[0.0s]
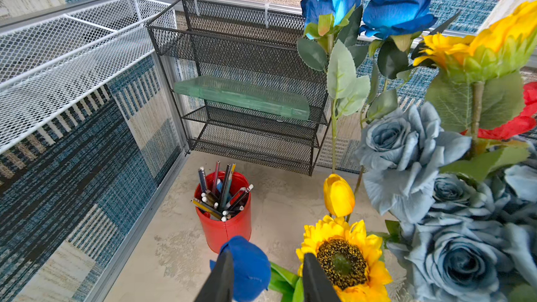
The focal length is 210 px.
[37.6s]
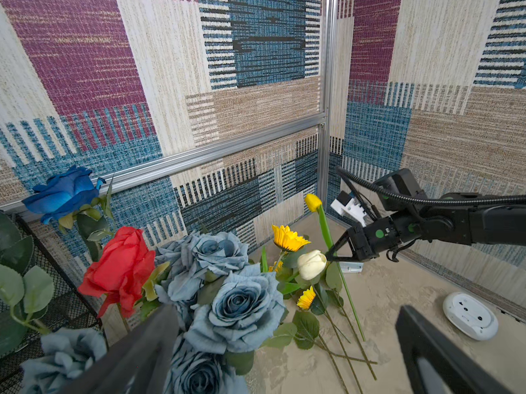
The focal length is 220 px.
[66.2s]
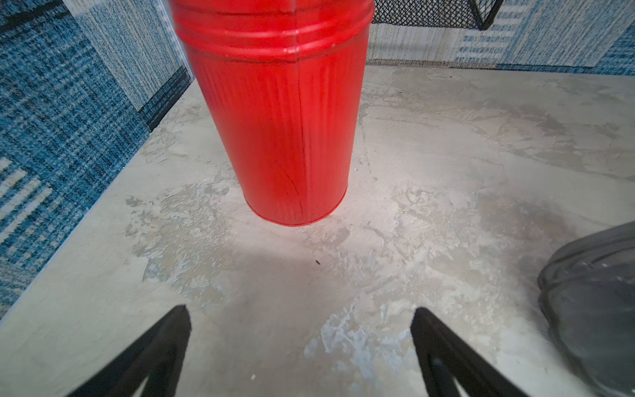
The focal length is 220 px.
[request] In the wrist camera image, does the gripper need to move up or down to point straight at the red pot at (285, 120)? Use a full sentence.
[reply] The gripper, to aim squarely at the red pot at (285, 120), must move in the image up.
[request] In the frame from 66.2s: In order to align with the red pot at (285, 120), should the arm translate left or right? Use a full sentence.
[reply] Compared with the jaws, the red pot at (285, 120) is off to the left.
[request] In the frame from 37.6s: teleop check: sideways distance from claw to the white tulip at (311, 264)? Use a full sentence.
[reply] Seen from the wrist camera, the white tulip at (311, 264) is offset from the fingertips by 2.6 cm to the right.
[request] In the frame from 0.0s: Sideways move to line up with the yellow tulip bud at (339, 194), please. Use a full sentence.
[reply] Taken left-right from the claw, the yellow tulip bud at (339, 194) is located 7.0 cm to the right.
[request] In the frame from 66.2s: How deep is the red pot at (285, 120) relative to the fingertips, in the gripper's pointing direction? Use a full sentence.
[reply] The approach depth from the fingertips to the red pot at (285, 120) is about 5.6 cm.
